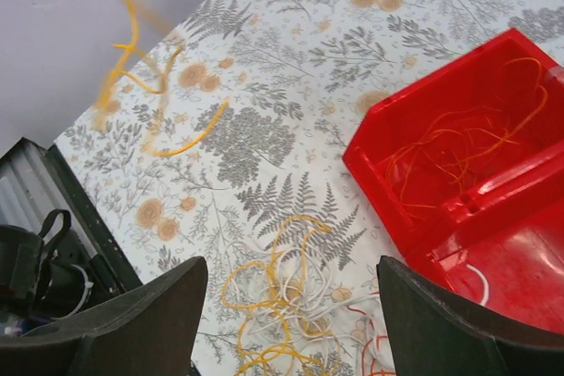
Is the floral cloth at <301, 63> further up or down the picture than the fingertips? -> Up
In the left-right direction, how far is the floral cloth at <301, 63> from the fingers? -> Right by 0.8 centimeters
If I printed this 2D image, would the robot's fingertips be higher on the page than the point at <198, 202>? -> No
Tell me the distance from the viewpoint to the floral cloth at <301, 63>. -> 47.5 centimeters
